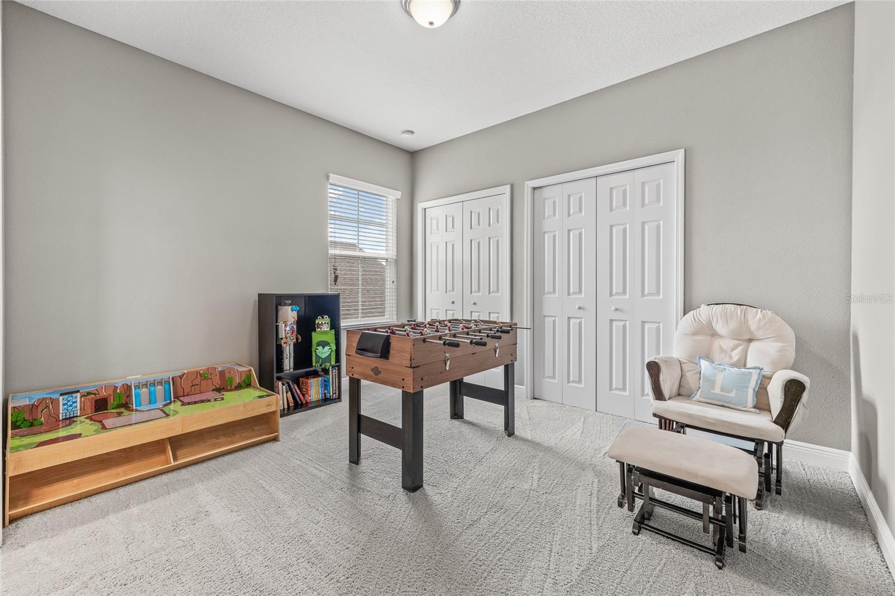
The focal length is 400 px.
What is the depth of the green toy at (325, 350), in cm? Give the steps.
Opposite edges: (324, 330), (324, 366)
Actual size ~ 35.4 cm
Size in the image = 366 - 330 = 36 px
Distance from the camera = focal length * actual size / size in the image = 400 * 35.4 / 36 = 393.3 cm
